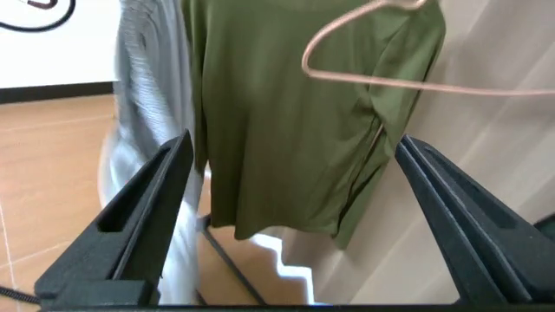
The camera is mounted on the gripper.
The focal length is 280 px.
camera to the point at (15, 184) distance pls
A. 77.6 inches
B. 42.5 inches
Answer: B
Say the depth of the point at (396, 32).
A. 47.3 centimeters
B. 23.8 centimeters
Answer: A
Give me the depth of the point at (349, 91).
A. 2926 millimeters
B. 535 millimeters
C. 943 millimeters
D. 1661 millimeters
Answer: B
